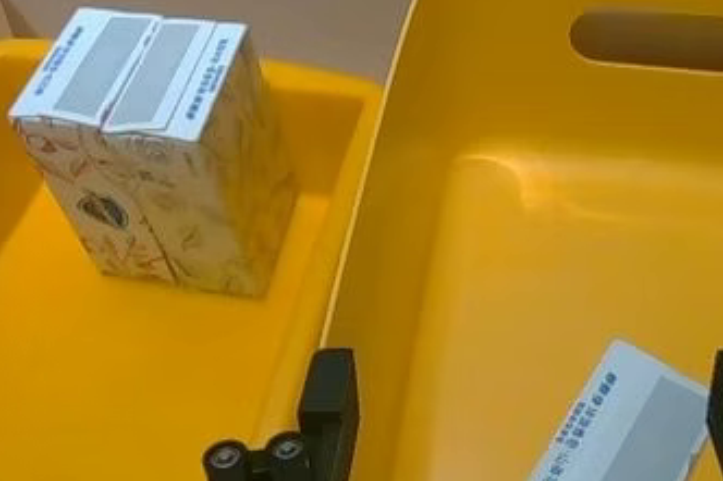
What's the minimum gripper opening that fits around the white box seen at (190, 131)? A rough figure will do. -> roughly 7 centimeters
